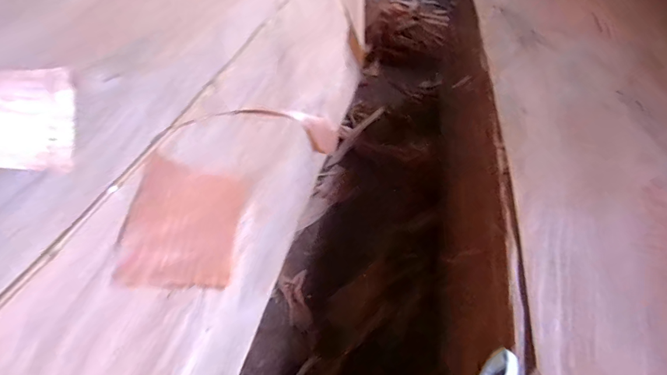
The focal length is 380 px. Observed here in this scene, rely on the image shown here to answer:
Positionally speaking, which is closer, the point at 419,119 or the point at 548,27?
the point at 548,27

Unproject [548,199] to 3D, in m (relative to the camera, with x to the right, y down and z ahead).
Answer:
(0.485, 0.027, 0.857)

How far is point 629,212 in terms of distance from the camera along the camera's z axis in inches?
31.99

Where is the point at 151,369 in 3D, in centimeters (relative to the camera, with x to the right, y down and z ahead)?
(-28.6, 28.6, 59.8)

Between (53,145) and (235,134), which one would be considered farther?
(235,134)

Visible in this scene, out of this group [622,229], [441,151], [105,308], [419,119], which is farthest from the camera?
[419,119]

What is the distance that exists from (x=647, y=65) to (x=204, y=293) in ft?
5.140

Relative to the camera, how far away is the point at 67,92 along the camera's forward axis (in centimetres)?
45.3

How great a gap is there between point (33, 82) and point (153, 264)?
353mm

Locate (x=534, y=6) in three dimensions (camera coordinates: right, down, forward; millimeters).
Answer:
(899, -810, 1701)

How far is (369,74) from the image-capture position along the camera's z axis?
94.19 inches

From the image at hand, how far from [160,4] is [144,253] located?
3.978ft

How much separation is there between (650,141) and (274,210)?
1.059 meters

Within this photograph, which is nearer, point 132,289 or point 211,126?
point 132,289

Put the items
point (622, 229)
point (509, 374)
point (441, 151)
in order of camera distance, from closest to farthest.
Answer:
point (509, 374) → point (622, 229) → point (441, 151)

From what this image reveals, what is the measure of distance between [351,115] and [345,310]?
3.766ft

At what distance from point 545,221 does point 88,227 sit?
925mm

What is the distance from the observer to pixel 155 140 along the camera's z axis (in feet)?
2.817

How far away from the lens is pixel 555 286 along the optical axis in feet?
2.365

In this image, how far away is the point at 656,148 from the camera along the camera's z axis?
1065mm

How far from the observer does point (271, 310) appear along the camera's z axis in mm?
1430

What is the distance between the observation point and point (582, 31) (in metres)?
1.644

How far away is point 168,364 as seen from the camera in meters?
0.606
